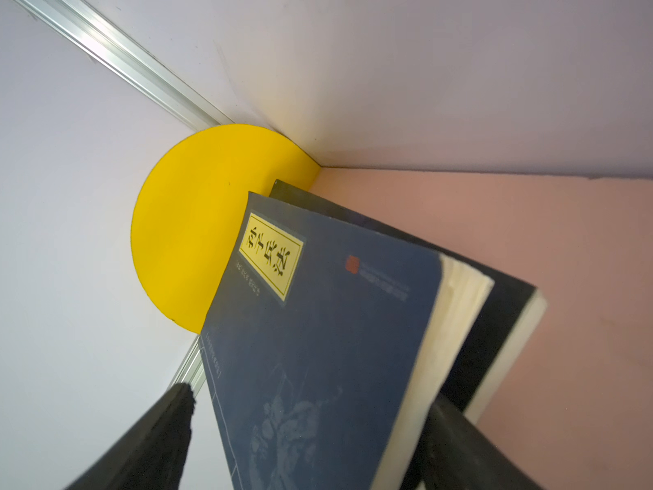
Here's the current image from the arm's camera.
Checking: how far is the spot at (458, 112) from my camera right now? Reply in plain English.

Its depth is about 136 mm.

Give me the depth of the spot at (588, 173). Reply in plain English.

It's 135 mm away.

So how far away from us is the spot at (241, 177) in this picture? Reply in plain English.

It's 251 mm away.

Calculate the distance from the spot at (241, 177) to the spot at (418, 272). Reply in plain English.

Roughly 215 mm in a straight line.

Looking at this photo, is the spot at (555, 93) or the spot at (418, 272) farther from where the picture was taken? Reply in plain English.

The spot at (555, 93) is the more distant one.

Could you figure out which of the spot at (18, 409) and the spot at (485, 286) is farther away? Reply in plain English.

The spot at (18, 409) is further.

